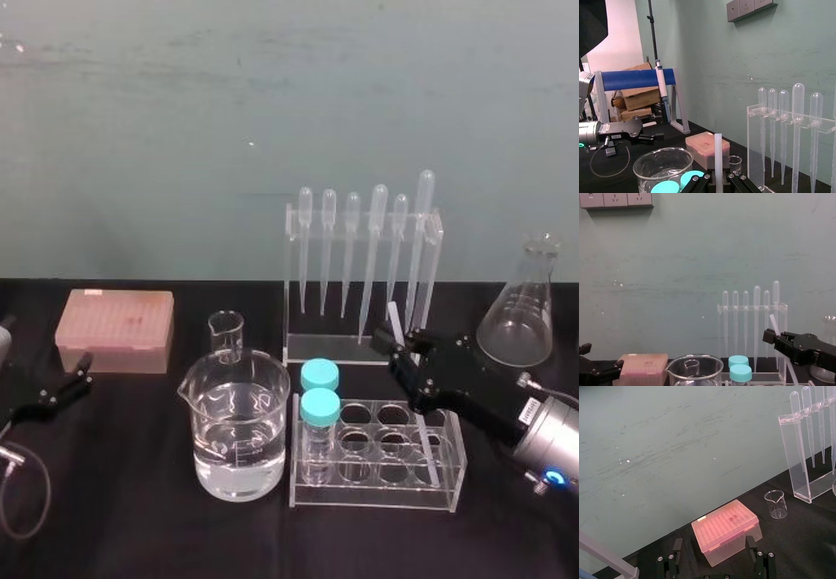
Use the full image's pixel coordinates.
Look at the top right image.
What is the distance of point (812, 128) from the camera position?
21.5 cm

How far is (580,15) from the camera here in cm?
109.3

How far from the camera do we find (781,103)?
25.1cm

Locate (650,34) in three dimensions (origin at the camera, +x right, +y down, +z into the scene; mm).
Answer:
(-721, -786, 2129)

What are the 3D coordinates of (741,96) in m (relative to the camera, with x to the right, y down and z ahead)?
(0.184, 0.000, 0.909)

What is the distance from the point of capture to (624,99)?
5.909ft

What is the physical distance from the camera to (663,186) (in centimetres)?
20.1

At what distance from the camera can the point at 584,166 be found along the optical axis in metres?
0.490

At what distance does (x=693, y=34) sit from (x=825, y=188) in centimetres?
114.5

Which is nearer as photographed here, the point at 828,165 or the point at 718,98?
the point at 828,165

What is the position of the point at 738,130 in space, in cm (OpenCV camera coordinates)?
(17.8, 19.6, 97.2)

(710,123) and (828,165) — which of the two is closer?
(828,165)

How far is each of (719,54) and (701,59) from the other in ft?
0.693

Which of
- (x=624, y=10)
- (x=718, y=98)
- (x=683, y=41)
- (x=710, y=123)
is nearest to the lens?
(x=718, y=98)

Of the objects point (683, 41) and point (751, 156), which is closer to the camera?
point (751, 156)

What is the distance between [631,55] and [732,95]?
2048 mm

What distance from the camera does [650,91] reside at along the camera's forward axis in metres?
1.854

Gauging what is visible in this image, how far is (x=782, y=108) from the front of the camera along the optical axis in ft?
0.827

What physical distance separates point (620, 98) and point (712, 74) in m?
1.424

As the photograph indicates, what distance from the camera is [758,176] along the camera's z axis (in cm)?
33.0

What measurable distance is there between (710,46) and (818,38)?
636 millimetres

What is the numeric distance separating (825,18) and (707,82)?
757 mm

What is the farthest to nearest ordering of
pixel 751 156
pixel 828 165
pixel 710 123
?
1. pixel 710 123
2. pixel 828 165
3. pixel 751 156
